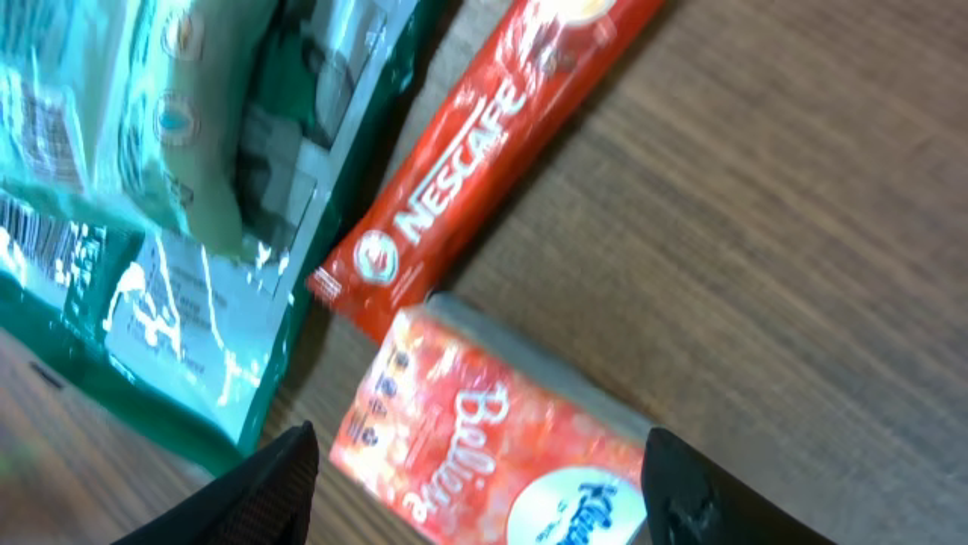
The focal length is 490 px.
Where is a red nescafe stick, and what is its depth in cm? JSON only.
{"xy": [484, 152], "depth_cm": 12.3}
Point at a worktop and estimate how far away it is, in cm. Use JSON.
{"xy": [787, 199], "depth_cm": 11.2}
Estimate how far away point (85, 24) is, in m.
0.12
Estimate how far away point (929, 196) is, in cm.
10.4
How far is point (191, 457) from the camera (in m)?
0.16
